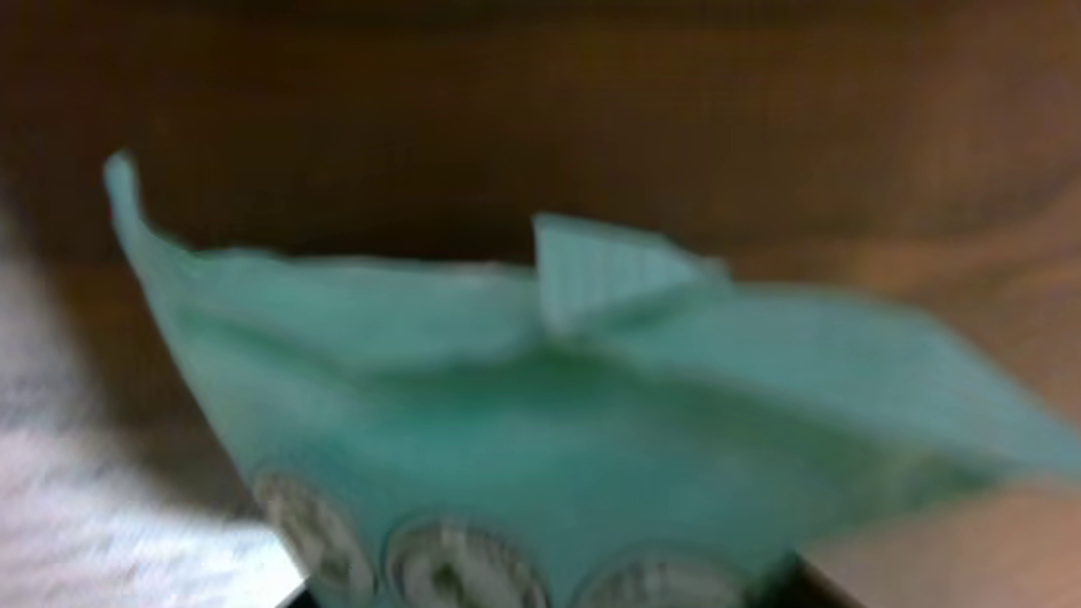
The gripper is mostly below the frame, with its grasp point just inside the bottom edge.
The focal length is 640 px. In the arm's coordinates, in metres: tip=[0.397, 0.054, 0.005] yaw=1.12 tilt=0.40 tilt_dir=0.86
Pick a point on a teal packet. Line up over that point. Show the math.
Teal packet: pixel (548, 446)
Going straight down, the gripper lands at: (507, 517)
Gap right in the picture ≈ 0.002 m
Gap up in the picture ≈ 0.025 m
Picture right, in the arm's axes = (cos(yaw), sin(yaw)) = (cos(1.12), sin(1.12)) = (0.436, 0.900)
Picture up, in the arm's axes = (-sin(yaw), cos(yaw)) = (-0.900, 0.436)
Move = gap right × picture right + gap up × picture up = 0.002 × (0.436, 0.900) + 0.025 × (-0.900, 0.436) = (-0.022, 0.013) m
Goal = tip + move = (0.397, 0.054) + (-0.022, 0.013) = (0.375, 0.067) m
Distance to move = √((-0.022)² + 0.013²) = 0.026 m
Lined up already (within 0.02 m)? 0.026 ≥ 0.02, so no
